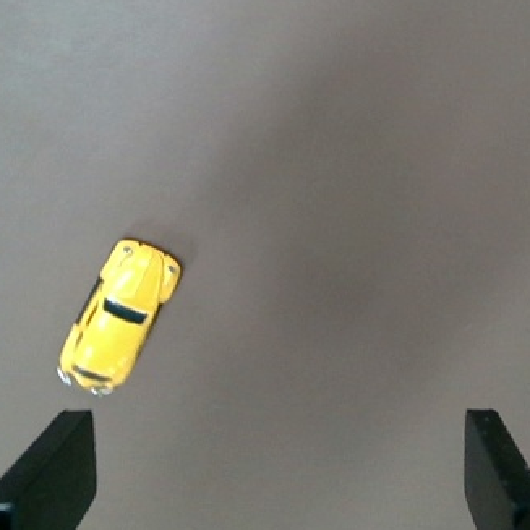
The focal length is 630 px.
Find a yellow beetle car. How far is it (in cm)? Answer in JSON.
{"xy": [138, 281], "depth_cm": 41.3}
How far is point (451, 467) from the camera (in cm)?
52.8
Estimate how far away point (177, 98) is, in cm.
41.5
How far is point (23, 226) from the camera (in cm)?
41.6
